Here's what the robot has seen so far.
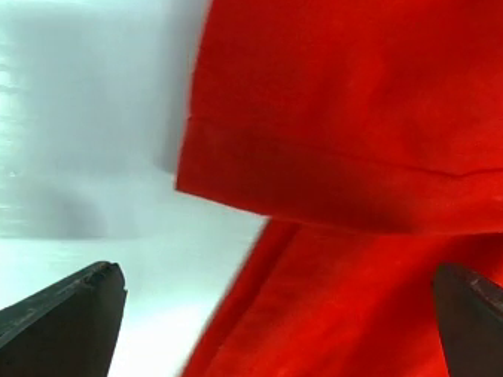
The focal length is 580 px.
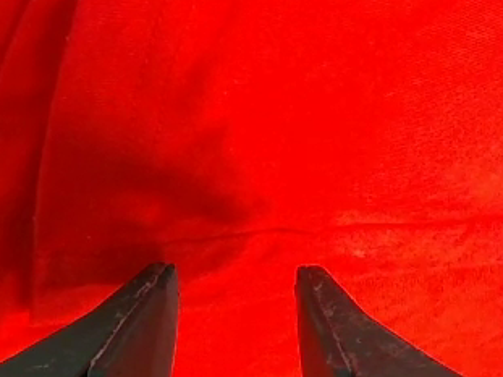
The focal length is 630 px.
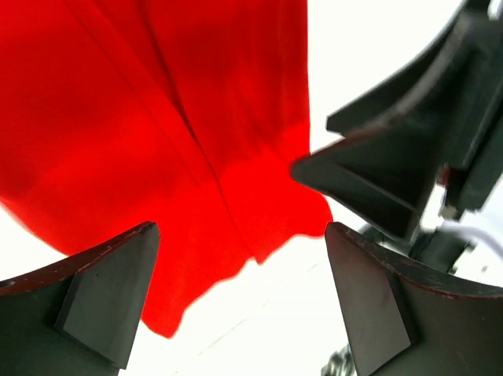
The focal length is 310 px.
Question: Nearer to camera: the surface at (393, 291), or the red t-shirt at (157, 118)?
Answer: the surface at (393, 291)

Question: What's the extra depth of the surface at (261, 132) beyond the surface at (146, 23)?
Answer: 9.6 cm

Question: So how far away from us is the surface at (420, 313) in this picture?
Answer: 6.6 cm

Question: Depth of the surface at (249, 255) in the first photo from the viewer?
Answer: 17.6 cm

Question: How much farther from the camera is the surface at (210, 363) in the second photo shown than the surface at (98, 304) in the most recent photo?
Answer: 10.3 cm

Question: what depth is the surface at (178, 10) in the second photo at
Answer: 12.6 cm

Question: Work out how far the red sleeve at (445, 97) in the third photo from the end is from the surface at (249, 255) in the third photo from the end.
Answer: 7.4 cm

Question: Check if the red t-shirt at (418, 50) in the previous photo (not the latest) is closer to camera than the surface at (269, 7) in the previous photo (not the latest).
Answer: no

